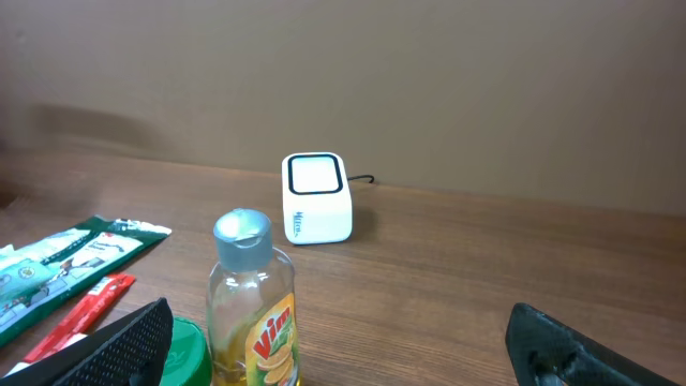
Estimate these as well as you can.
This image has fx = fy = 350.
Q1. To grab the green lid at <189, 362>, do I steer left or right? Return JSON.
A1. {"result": "left"}

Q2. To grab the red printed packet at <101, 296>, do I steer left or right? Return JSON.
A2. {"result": "left"}

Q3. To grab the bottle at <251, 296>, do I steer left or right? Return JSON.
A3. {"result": "left"}

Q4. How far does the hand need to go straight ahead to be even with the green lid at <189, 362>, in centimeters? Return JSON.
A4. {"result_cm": 7.2}

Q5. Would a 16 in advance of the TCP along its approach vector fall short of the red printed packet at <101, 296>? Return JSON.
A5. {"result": false}

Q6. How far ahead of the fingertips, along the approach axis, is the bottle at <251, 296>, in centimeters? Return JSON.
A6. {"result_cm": 8.4}

